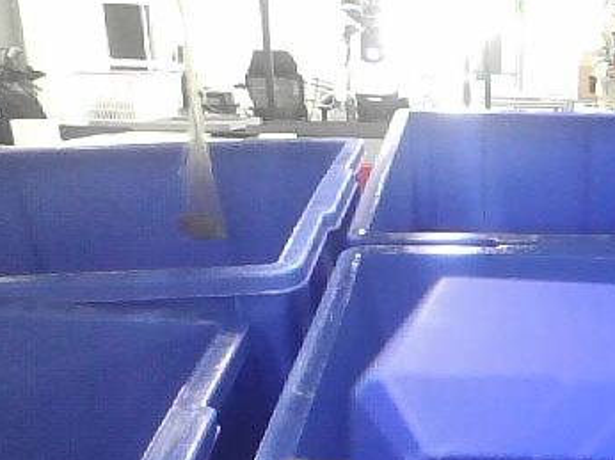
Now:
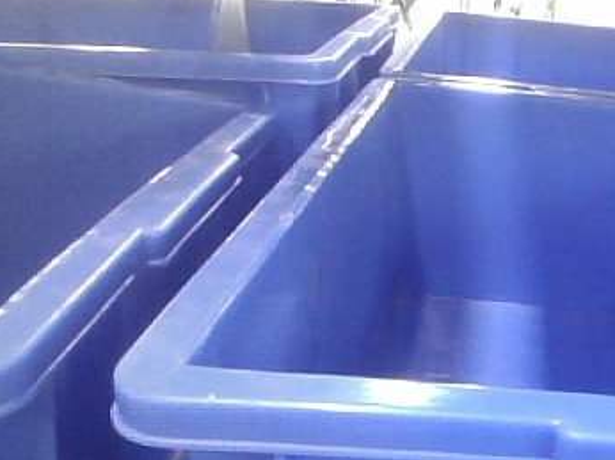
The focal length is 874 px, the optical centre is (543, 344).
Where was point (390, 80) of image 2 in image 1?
[358, 253]
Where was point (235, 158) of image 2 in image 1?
[212, 413]
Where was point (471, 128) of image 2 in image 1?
hidden
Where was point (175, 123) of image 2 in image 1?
[155, 343]
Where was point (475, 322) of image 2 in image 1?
out of view
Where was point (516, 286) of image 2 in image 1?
hidden
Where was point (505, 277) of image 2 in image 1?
hidden
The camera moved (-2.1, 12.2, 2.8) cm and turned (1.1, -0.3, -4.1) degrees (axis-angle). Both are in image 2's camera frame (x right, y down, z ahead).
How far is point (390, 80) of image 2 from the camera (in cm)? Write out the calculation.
In image 1: (358, 253)
Lens distortion: small
Without the rotation = (358, 253) rotated by (-1.1, 0.3, 4.1) degrees = (369, 257)
Parallax in y = 257 − 80 = 177 px
Pixels from centre = 257 − 344 = -87 px
Depth = (focal length × move down − pixels from centre × move ahead) / parallax = (874 × 12.2 − (-87) × 2.8) / 177 = (10662.8 − (-243.6)) / 177 = 10906.4 / 177 = 61.6 cm
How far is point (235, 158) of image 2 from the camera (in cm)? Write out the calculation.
In image 1: (212, 413)
Lens distortion: small
Without the rotation = (212, 413) rotated by (-1.1, 0.3, 4.1) degrees = (212, 406)
Parallax in y = 406 − 158 = 248 px
Pixels from centre = 406 − 344 = 62 px
Depth = (focal length × move down − pixels from centre × move ahead) / parallax = (874 × 12.2 − 62 × 2.8) / 248 = (10662.8 − 173.6) / 248 = 10489.2 / 248 = 42.3 cm
